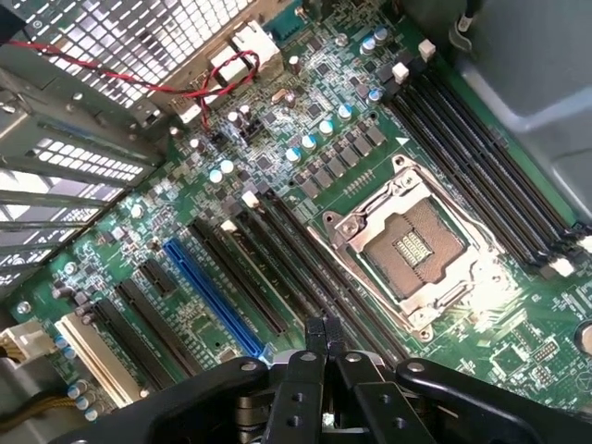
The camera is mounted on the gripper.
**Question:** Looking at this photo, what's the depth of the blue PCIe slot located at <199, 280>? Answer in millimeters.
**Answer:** 223

